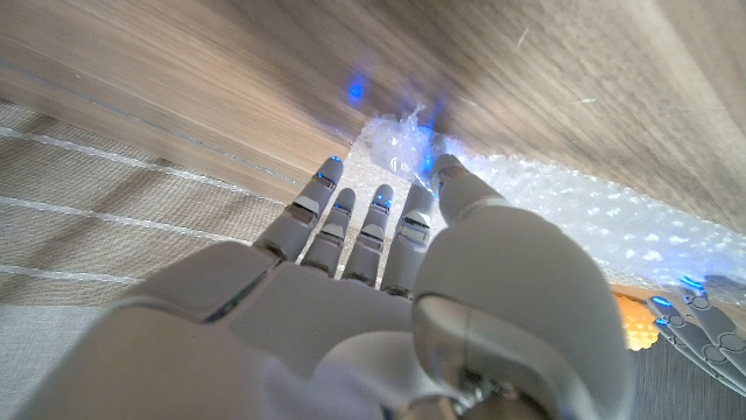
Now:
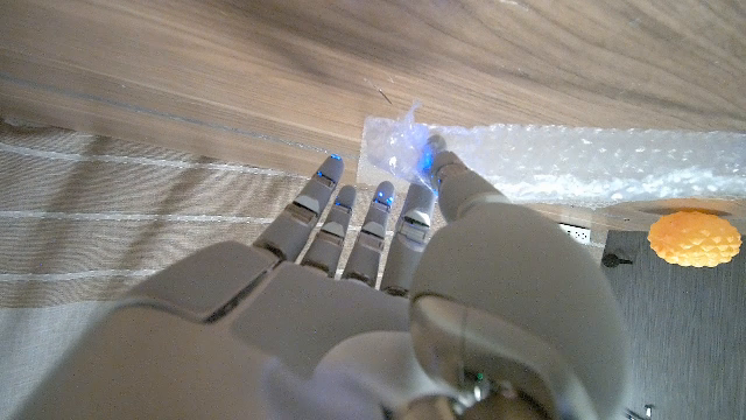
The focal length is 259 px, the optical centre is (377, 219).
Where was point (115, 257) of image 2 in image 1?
[24, 252]
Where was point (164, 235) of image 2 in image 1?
[95, 235]
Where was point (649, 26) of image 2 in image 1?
[581, 150]
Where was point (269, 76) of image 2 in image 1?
[241, 106]
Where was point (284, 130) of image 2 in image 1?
[253, 154]
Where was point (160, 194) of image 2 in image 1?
[101, 189]
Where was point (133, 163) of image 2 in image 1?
[77, 151]
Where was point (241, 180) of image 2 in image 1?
[201, 190]
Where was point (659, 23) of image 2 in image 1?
[588, 150]
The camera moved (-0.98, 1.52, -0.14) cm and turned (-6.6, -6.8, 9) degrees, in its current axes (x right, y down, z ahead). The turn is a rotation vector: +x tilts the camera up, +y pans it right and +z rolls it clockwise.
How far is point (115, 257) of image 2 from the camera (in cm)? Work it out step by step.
Match in image 1: (24, 252)
Lens distortion: small
Corrected for the turn = (24, 252) rotated by (6.6, 6.8, -9) degrees = (110, 264)
Parallax in y = 264 − 257 = 7 px, too small to triangulate
Estimated depth ≈ 52.4 cm
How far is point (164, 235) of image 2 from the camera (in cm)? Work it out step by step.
Match in image 1: (95, 235)
Lens distortion: small
Corrected for the turn = (95, 235) rotated by (6.6, 6.8, -9) degrees = (160, 242)
Parallax in y = 242 − 235 = 7 px, too small to triangulate
Estimated depth ≈ 55.1 cm
